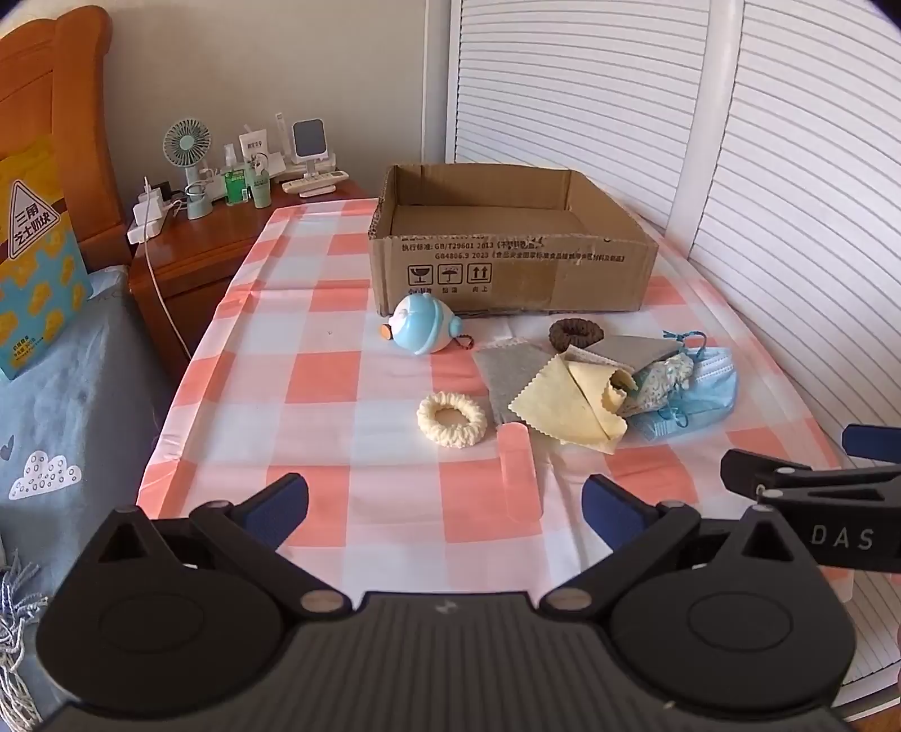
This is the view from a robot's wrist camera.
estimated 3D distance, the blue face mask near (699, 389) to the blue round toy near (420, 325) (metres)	0.216
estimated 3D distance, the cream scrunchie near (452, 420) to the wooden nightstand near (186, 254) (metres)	0.592
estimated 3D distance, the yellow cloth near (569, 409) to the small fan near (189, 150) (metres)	0.836
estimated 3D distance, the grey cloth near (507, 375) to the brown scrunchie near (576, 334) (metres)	0.093
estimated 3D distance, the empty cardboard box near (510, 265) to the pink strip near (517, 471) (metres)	0.172
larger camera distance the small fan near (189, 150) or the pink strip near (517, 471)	small fan
